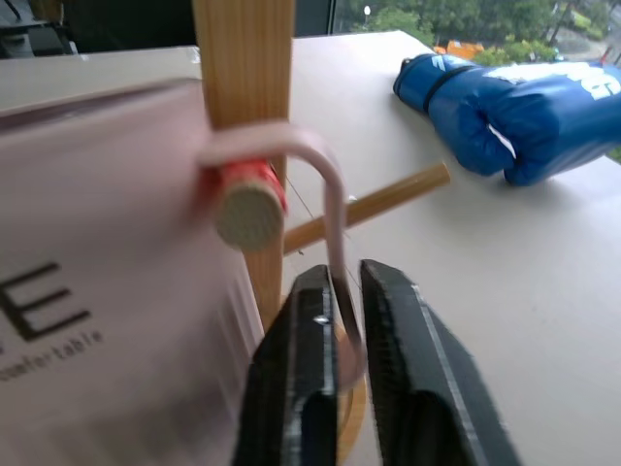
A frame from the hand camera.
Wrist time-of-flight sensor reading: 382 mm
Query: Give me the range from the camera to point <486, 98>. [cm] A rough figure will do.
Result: 38 centimetres
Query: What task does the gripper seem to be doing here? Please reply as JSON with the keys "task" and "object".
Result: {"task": "hanging a bag on a wooden peg or taking it off", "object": "pale bag with a pink handle"}
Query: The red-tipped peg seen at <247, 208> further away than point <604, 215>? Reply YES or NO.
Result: NO
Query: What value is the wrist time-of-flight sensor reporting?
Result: 382 mm
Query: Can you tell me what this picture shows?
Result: A dark two-fingered gripper is at the pink handle of a pale bag by a wooden stand with pegs, on a light tabletop with a shiny blue padded object near a window.
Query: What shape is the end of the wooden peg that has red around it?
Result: The end of that peg is round.
